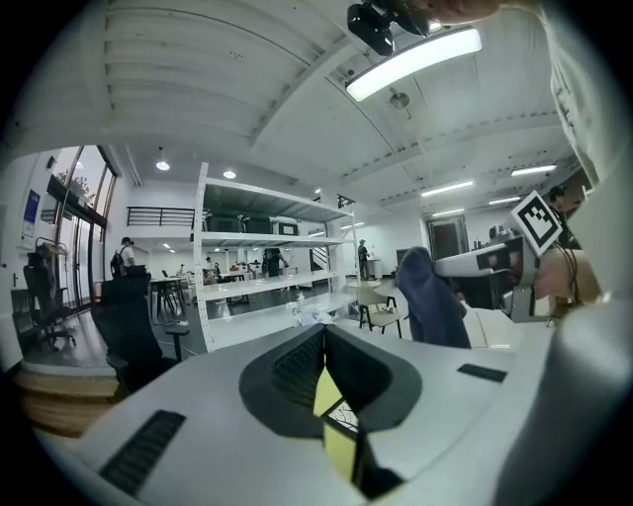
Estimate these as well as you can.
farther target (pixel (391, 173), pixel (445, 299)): pixel (391, 173)
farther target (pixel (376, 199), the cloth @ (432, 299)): pixel (376, 199)
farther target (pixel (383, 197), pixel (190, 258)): pixel (190, 258)
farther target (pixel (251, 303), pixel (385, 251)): pixel (385, 251)
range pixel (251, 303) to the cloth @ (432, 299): 12.5 ft
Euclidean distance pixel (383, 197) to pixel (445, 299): 15.3 ft
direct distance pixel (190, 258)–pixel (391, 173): 26.3 ft
